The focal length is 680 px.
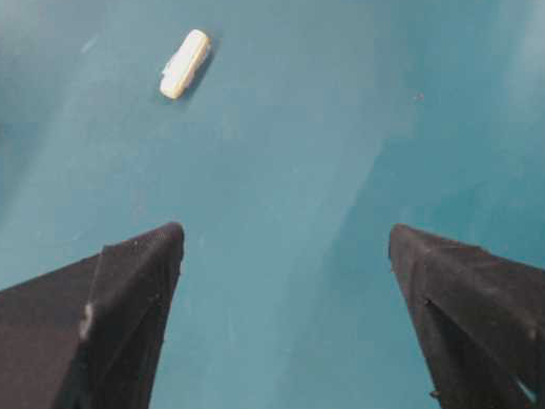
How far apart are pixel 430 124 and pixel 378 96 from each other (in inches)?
0.83

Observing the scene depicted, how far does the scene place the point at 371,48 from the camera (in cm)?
24.5

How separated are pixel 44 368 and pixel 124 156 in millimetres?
151

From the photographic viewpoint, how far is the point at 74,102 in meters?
0.23

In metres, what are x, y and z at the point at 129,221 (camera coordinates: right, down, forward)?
(-0.047, 0.006, 0.225)

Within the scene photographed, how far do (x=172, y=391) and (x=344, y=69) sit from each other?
0.409 feet

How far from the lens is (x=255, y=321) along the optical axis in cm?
22.7

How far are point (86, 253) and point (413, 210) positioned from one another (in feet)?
0.37

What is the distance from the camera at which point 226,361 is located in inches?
8.82

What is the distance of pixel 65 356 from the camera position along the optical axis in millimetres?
87

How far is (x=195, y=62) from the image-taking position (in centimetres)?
23.0

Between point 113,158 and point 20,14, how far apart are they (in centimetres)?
5.7

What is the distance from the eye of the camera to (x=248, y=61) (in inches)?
9.34

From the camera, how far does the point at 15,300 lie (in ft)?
0.33

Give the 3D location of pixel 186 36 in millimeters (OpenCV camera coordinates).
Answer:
(-30, -58, 234)

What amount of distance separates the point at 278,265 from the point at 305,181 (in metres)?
0.03

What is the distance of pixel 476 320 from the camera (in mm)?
110

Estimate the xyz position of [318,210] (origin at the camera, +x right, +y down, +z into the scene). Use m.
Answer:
(0.016, 0.002, 0.235)
